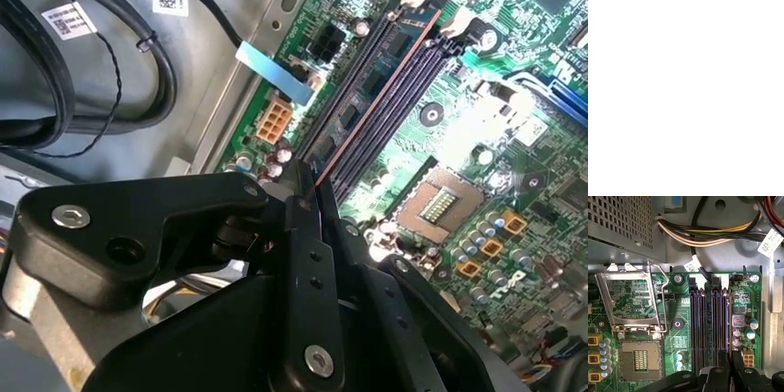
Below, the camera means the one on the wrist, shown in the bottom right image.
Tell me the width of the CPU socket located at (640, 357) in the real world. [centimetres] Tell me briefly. I'd say 4.0 centimetres.
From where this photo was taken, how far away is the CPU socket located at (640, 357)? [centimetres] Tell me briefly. Roughly 19.9 centimetres.
